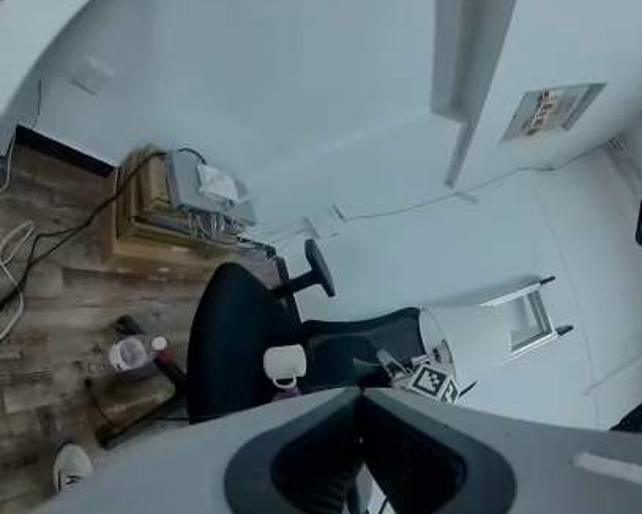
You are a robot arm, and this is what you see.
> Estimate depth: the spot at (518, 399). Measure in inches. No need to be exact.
It's roughly 44 in from the lens.
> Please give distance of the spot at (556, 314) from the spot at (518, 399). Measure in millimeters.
It comes to 650 mm.
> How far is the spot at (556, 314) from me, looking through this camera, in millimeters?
Maybe 1137 mm.
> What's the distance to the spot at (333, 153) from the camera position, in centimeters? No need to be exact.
Roughly 106 cm.
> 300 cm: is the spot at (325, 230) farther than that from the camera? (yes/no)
No
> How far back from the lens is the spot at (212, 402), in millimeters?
391 mm from the camera.
